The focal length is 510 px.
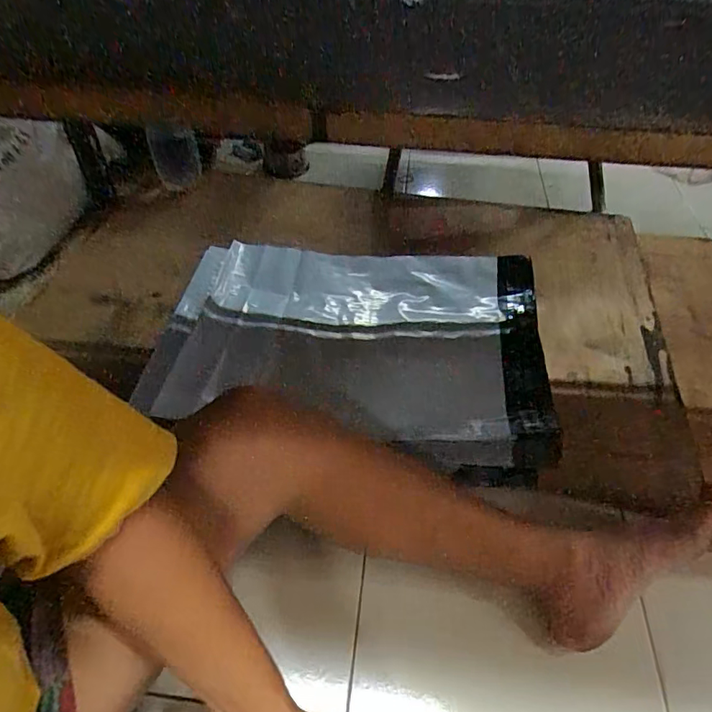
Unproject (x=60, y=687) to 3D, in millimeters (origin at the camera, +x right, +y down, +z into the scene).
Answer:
(-210, 235, 360)

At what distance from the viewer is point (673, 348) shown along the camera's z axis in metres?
0.745

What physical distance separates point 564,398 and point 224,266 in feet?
1.760

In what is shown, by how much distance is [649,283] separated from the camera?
86.0 cm

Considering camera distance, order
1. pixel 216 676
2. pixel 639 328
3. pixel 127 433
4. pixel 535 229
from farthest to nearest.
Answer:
pixel 535 229 → pixel 639 328 → pixel 216 676 → pixel 127 433

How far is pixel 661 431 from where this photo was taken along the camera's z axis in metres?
0.644

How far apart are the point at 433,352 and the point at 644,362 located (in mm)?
311

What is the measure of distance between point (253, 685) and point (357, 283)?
0.533m

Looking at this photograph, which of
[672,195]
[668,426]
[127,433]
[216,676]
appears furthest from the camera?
[672,195]

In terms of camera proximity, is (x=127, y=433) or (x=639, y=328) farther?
(x=639, y=328)

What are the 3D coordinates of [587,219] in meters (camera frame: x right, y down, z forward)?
(0.444, -0.262, 0.971)

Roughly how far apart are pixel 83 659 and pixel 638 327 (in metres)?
0.789

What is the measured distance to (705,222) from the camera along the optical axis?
1074mm

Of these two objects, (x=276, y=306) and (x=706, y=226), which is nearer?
(x=276, y=306)

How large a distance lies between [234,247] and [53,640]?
584 millimetres

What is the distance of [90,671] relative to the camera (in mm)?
370

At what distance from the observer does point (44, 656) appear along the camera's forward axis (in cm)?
35.8

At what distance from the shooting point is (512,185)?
1.168m

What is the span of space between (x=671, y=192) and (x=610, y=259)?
10.89 inches

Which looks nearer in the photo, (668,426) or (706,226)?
(668,426)

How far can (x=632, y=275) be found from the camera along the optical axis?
0.870m

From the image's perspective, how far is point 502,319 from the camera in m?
0.695

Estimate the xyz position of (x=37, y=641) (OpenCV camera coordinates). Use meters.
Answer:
(-0.225, 0.201, 0.357)
